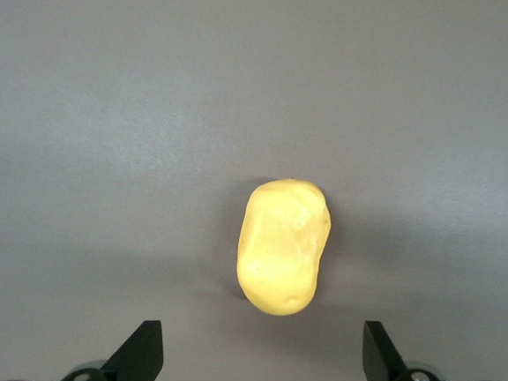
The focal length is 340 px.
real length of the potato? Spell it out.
eighty-five millimetres

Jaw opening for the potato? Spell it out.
fifty-two millimetres

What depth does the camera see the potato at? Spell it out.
two hundred millimetres

